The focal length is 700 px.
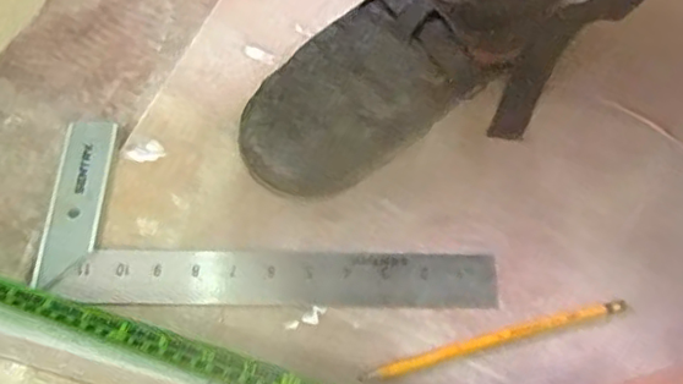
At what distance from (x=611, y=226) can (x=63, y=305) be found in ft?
1.179

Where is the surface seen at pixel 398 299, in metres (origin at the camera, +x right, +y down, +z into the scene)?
(0.037, 0.070, 0.458)

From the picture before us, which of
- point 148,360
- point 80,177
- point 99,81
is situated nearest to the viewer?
point 148,360

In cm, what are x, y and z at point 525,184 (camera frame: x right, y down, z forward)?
(13.0, -0.6, 49.5)

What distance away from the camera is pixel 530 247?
0.473m

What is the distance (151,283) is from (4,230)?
0.127 metres

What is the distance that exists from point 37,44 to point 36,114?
69mm

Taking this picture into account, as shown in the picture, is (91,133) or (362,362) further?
(91,133)

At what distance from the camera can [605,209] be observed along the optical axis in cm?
48.8

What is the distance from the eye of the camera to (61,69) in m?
0.570

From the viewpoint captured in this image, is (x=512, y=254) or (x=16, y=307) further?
(x=512, y=254)

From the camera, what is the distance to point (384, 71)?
18.68 inches

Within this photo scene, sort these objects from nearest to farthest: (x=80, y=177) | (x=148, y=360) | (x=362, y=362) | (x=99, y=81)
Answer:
(x=148, y=360) < (x=362, y=362) < (x=80, y=177) < (x=99, y=81)

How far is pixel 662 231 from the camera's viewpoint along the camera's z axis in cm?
47.8

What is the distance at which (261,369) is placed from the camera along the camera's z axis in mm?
384

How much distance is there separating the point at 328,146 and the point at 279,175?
0.125 ft

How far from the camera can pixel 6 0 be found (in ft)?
2.192

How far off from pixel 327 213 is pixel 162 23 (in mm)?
232

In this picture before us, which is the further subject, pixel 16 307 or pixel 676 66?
pixel 676 66

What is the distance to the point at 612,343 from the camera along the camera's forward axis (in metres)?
0.439

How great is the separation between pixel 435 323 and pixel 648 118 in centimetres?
22.9

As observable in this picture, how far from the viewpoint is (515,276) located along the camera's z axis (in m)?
0.464

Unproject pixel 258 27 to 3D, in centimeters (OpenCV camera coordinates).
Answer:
(-6.8, -13.6, 57.8)
